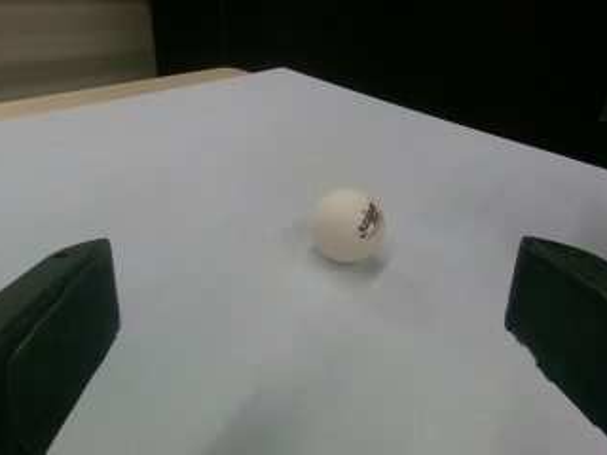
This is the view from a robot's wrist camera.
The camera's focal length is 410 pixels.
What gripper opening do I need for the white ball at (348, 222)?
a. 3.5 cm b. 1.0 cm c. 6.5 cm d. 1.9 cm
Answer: a. 3.5 cm
